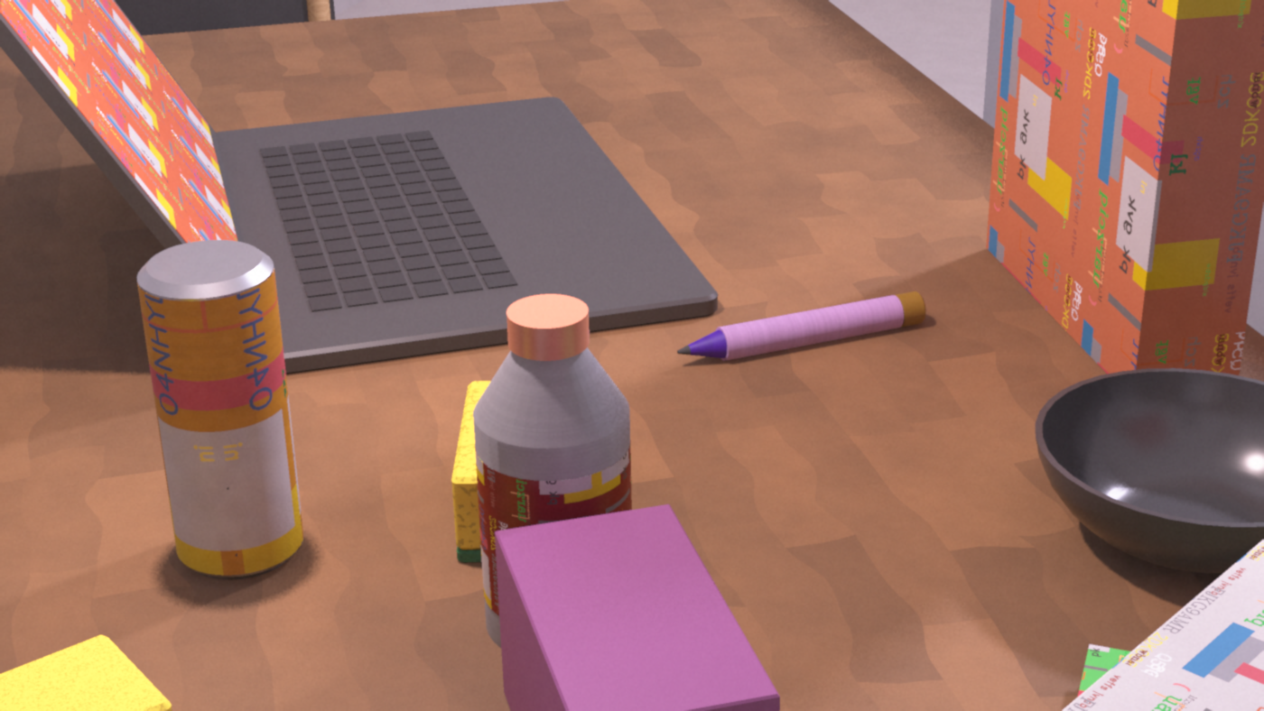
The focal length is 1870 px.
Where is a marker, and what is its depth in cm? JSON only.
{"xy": [810, 327], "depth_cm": 95.5}
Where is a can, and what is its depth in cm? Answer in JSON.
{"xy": [222, 407], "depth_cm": 73.5}
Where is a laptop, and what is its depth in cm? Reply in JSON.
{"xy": [366, 200], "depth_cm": 112.4}
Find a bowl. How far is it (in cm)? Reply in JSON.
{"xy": [1161, 463], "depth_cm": 83.1}
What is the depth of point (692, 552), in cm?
65.4
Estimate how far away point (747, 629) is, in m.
0.737
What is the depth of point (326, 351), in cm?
94.4
